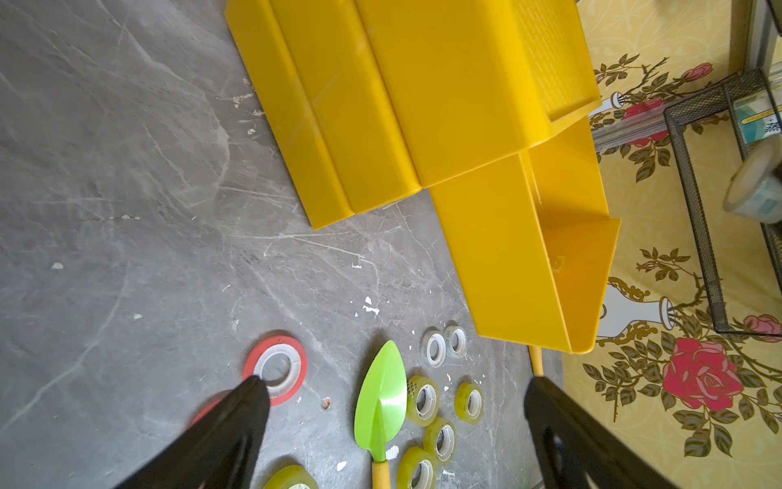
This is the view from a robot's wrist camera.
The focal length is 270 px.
<question>Compute the x-y correction (tool frame, no approach) needed to point the gripper at the bright green plastic trowel. Report lengths in centimeters.</question>
<answer>1.2cm to the left, 20.6cm down</answer>
<question>to point at the yellow roll @ (422,416) how must the gripper move in left right and up down
Report lengths in centimeters.</question>
<answer>3.6cm to the right, 23.9cm down</answer>
<question>move needed by the fingertips to reach the yellow plastic drawer @ (530,230), gripper frame
Report lengths in centimeters.</question>
<answer>7.0cm to the right, 2.9cm up, 6.2cm forward</answer>
<question>In the approach direction, what's the distance between the fingertips and the bright green plastic trowel, in centimeters?</question>
<answer>12.9cm</answer>
